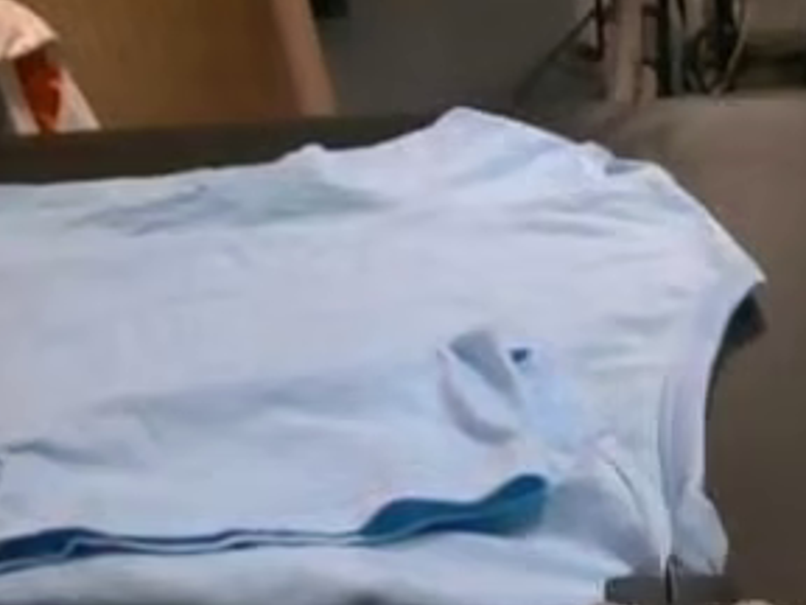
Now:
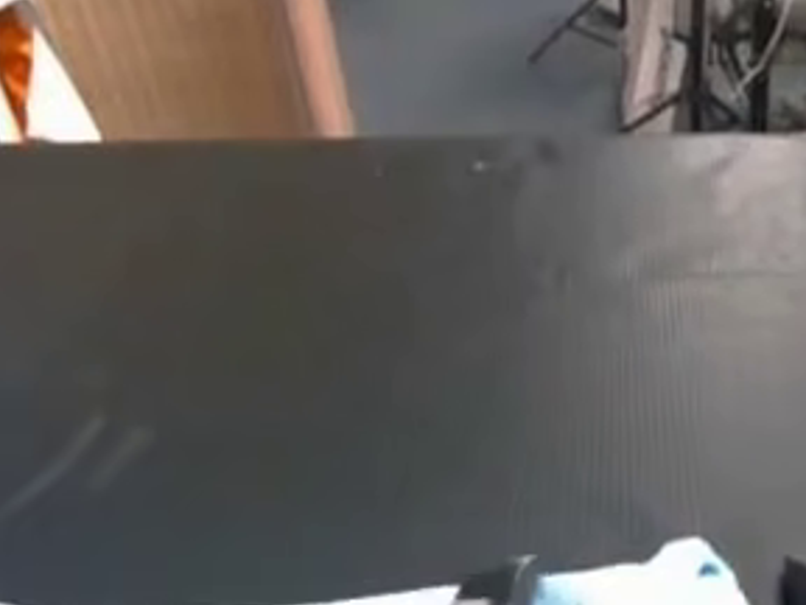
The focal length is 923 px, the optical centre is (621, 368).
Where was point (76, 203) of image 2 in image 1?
[125, 165]
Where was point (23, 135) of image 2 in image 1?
hidden
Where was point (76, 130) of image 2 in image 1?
hidden
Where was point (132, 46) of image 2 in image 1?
[143, 88]
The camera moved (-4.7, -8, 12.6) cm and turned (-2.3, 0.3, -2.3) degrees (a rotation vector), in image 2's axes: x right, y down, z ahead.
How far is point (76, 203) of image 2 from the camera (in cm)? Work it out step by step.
Match in image 1: (125, 165)
Lens distortion: small
With the camera's turn undone = (125, 165) rotated by (2.3, -0.3, 2.3) degrees = (123, 105)
Disparity in y = 105 - 203 = -98 px
Pixels from centre = 105 - 368 = -263 px
Depth = (focal length · move down - pixels from centre · move ahead) / disparity = (923 · (-8) - (-263) · 12.6) / (-98) = (-7384 - (-3313.8)) / (-98) = -4070.2 / (-98) = 41.5 cm
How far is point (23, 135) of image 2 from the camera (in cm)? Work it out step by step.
Match in image 1: hidden, so can't triangulate
Depth by eye ≈ 106.8 cm
